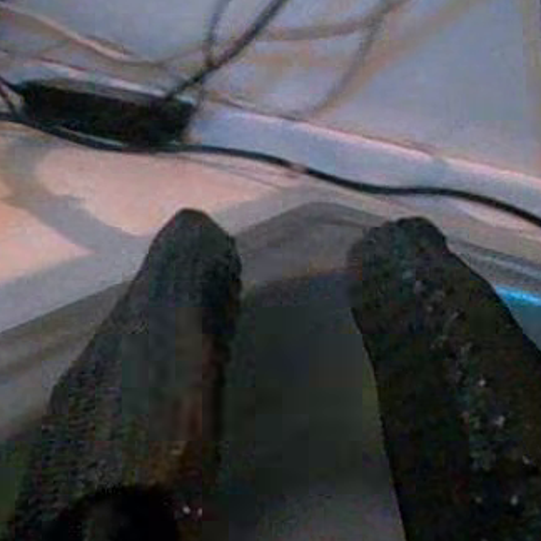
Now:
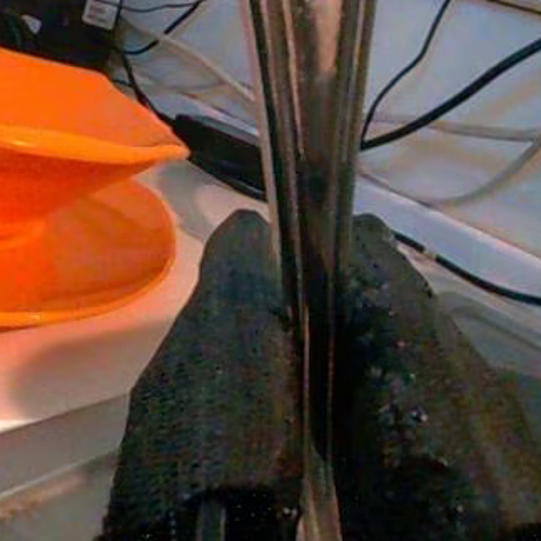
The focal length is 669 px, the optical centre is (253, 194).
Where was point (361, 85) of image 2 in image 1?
moved
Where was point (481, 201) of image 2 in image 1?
[338, 103]
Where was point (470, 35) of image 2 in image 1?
out of view
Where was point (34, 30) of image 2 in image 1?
out of view
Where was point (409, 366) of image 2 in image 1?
on the gripper
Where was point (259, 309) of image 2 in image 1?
on the gripper
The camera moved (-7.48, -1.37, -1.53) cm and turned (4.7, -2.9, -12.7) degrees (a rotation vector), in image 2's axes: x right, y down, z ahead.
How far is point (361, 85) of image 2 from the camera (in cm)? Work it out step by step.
Match in image 1: it moved, so can't triangulate
Depth: about 7.0 cm
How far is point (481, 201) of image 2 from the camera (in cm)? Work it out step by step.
Match in image 1: (338, 103)
Lens distortion: small
Corrected for the turn = (338, 103) rotated by (-4.7, 2.9, 12.7) degrees = (384, 182)
Shift in x = 384 - 481 = -97 px
Pixels from centre = 384 - 253 = 131 px
Depth = (focal length * move right - pixels from centre * move ahead) / shift = (669 * (-7.48) - 131 * (-1.53)) / (-97) = (-5004.12 - (-200.43)) / (-97) = -4803.69 / (-97) = 49.5 cm
